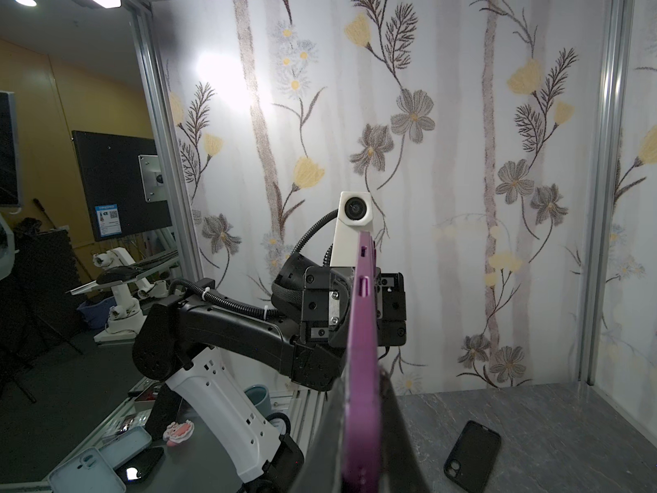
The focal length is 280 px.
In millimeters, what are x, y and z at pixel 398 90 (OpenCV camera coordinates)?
(165, -341, 621)

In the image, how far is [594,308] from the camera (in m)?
0.66

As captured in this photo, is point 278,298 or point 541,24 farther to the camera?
point 541,24

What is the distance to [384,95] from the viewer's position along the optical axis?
628mm

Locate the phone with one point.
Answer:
(364, 362)

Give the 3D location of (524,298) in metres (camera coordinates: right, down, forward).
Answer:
(0.528, 0.130, 0.699)

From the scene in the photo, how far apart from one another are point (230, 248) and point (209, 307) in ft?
1.18

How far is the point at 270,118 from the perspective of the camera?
669 millimetres

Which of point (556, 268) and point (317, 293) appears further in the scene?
point (556, 268)

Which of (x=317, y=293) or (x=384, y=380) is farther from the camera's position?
(x=317, y=293)

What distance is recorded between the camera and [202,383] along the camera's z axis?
0.43 m

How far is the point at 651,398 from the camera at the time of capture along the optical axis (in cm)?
54.3

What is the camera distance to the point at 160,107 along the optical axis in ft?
2.20

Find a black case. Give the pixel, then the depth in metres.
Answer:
[473, 454], 0.563 metres

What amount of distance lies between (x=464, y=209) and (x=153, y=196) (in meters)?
0.83

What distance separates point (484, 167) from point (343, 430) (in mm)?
720

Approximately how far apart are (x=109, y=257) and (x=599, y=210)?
160.7 centimetres

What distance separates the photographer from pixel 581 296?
2.214 ft

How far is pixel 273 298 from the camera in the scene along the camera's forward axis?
36.1cm
